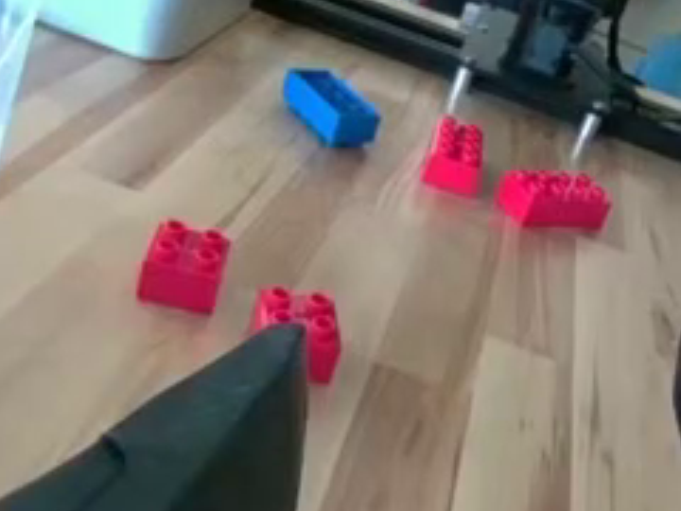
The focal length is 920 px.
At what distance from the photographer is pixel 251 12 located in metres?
0.74

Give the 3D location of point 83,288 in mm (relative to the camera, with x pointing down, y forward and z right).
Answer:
(13, 389, -104)

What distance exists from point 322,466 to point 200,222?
16.2 centimetres

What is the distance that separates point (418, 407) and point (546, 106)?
41.6 centimetres

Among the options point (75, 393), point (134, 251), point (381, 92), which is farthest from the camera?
point (381, 92)

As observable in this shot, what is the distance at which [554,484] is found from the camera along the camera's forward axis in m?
0.36

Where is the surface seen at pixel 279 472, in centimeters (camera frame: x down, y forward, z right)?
(2.1, 9.3, -0.6)

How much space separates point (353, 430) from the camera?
1.173 ft

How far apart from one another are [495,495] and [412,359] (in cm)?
7.8

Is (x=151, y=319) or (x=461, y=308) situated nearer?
(x=151, y=319)

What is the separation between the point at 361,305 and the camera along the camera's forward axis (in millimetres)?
432

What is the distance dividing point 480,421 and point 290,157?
0.22 metres

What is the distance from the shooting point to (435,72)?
29.39 inches

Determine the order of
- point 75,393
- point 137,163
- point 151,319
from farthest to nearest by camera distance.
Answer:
1. point 137,163
2. point 151,319
3. point 75,393

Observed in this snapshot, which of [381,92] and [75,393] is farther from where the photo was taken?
[381,92]

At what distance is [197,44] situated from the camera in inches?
25.09

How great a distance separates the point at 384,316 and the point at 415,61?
37.6 cm

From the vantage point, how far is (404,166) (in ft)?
1.89

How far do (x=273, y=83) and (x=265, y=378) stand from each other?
22.01 inches

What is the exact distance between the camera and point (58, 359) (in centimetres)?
34.9

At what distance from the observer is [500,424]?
0.38 meters

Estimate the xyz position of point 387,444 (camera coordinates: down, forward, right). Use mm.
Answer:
(72, 355, 19)

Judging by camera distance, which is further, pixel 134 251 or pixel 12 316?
pixel 134 251
